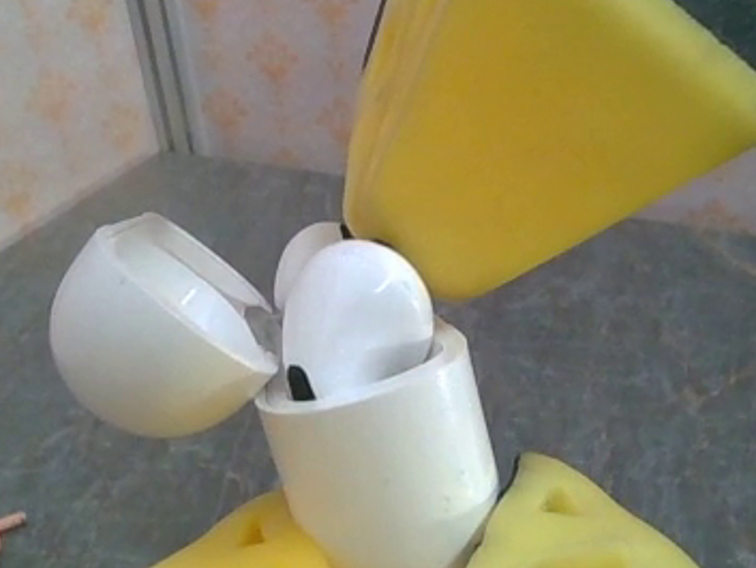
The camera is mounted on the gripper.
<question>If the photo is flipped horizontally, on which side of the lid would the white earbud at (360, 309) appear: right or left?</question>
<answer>Left.</answer>
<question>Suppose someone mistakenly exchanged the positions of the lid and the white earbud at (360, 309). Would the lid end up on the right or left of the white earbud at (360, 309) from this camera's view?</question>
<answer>Right.</answer>
